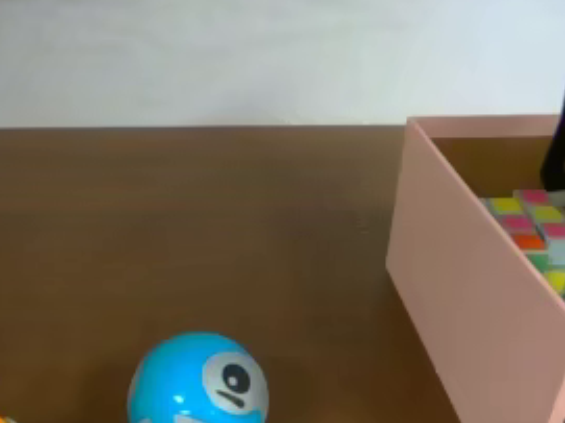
Question: i need the depth for the point at (538, 71)
A: 63.1cm
B: 34.8cm
C: 19.2cm
D: 114.3cm
Answer: A

Question: Compare the depth of the point at (405, 307) and the point at (428, 48); which is closer to the camera?
A: the point at (405, 307)
B: the point at (428, 48)
Answer: A

Question: What's the depth of the point at (78, 167) in this frame?
A: 116.3cm
B: 53.5cm
Answer: B

Question: How far into the scene is the point at (461, 26), counting from the camera?
A: 60.0cm
B: 39.1cm
Answer: A

